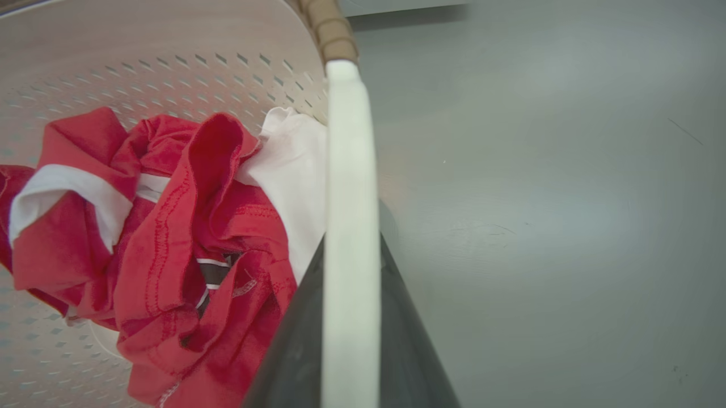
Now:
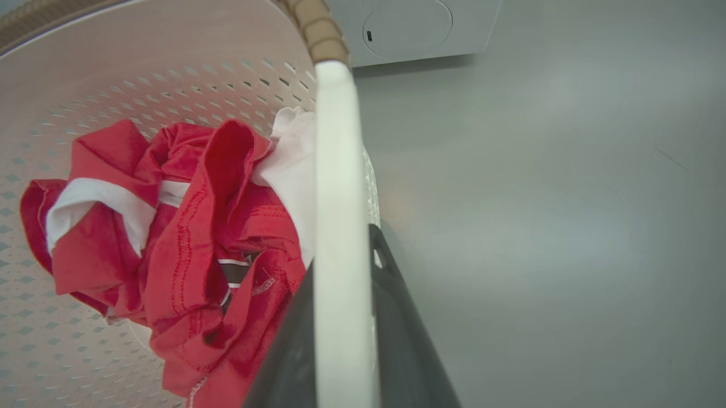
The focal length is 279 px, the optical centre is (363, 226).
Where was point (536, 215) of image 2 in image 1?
[508, 238]
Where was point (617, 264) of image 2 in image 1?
[582, 286]
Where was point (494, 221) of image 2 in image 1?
[467, 242]
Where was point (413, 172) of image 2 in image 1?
[388, 191]
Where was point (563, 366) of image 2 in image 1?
[528, 381]
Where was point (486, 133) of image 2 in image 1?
[461, 153]
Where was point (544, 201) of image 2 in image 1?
[515, 224]
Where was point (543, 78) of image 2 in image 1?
[518, 97]
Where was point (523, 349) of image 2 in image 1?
[491, 366]
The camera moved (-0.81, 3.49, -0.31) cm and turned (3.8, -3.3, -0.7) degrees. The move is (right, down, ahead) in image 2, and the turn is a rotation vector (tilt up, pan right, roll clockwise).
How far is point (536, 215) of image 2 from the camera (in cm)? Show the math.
Same point in image 1: (508, 238)
Lens distortion: small
Without the rotation = (508, 238) rotated by (-3.8, 3.3, 0.7) degrees = (530, 259)
Disparity in y = 259 − 215 = 44 px
Pixels from centre = 259 − 226 = 33 px
Depth = (focal length × move down − pixels from centre × move ahead) / disparity = (279 × 3.49 − 33 × (-0.31)) / 44 = (973.71 − (-10.23)) / 44 = 983.94 / 44 = 22.4 cm
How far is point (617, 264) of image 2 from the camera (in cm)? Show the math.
Same point in image 1: (582, 286)
Lens distortion: too large to triangulate
Estimated depth ≈ 21.1 cm
